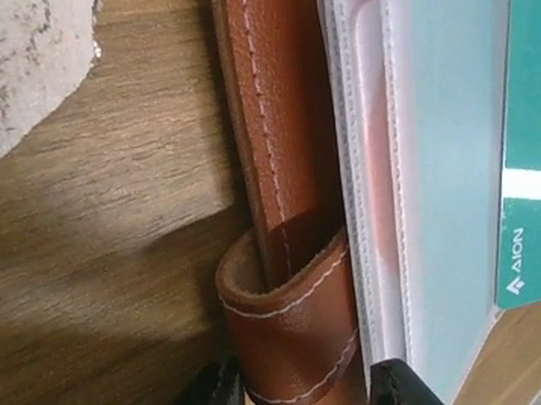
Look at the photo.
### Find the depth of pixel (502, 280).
about 13.3 centimeters

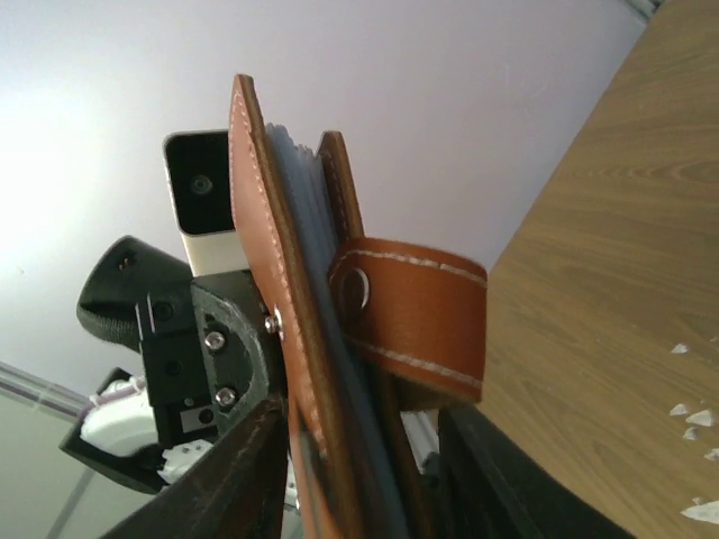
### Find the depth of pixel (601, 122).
about 63.0 centimeters

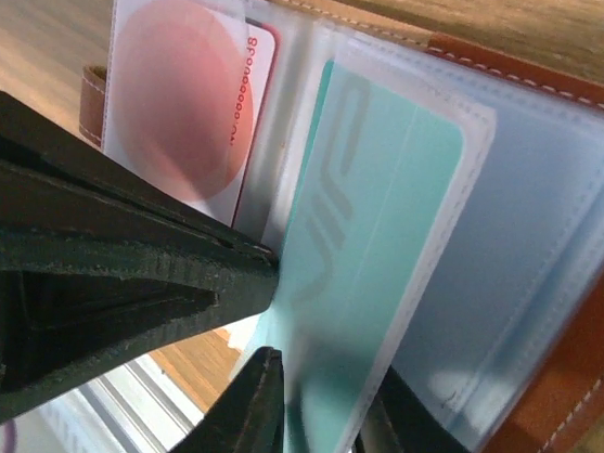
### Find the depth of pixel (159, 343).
about 10.6 centimeters

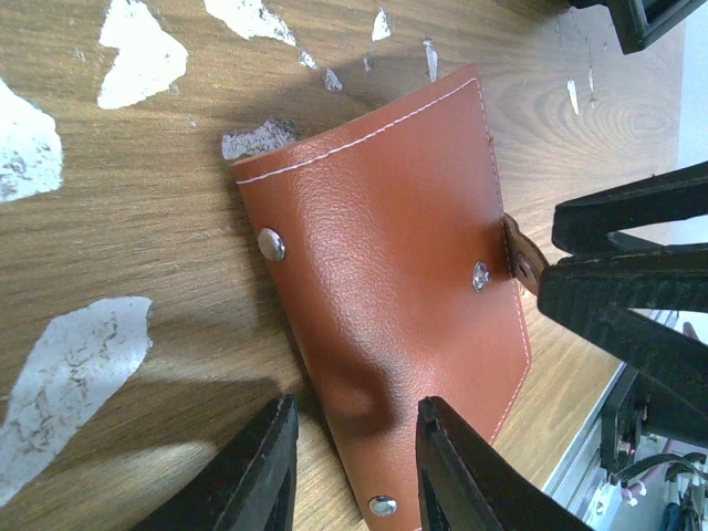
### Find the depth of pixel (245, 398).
about 9.1 centimeters

